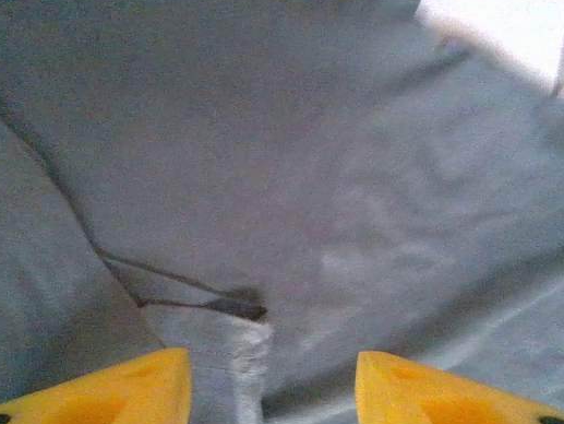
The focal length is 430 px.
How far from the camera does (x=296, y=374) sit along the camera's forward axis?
0.621 ft

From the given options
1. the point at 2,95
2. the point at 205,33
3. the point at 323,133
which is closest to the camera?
the point at 2,95

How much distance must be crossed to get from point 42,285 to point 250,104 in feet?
0.34

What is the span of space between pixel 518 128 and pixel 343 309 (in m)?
0.13

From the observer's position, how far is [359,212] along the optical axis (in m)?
0.20

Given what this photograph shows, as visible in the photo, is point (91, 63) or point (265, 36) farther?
point (265, 36)

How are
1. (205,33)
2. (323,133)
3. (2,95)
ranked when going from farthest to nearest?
1. (323,133)
2. (205,33)
3. (2,95)

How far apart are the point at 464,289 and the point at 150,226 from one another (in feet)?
0.51

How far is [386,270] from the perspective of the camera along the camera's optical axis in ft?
0.66

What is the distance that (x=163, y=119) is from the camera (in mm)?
163

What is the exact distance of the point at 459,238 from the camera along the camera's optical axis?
0.22 m

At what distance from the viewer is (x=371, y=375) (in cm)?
8.2

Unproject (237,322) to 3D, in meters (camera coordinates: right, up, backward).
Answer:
(-0.019, -0.046, -0.178)

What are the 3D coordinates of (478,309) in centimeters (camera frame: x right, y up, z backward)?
(10.0, -5.0, -22.3)

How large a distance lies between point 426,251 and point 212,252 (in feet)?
0.34

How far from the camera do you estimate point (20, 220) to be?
14.8 cm

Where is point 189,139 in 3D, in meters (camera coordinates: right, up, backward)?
(-0.036, 0.028, -0.166)

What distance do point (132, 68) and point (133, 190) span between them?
0.148ft

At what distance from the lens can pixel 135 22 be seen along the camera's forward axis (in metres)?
0.16

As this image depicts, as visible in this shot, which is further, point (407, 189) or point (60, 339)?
point (407, 189)

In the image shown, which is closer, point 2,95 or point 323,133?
point 2,95

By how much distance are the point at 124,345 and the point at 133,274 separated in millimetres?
27

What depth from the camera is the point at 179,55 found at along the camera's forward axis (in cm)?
16.3
